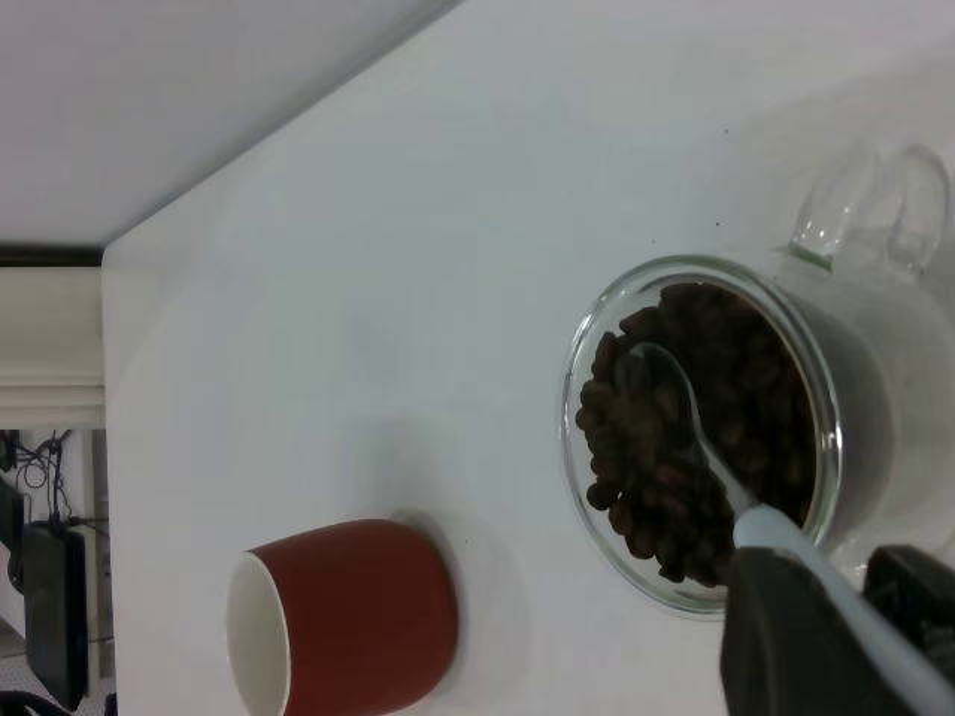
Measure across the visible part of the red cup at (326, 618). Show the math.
True size: about 11.0 cm
Edge pixels: (227, 618), (455, 618)
Size in pixels = 455 - 227 = 228 px
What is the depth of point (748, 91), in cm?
29.3
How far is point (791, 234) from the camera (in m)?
0.282
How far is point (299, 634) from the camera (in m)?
0.382
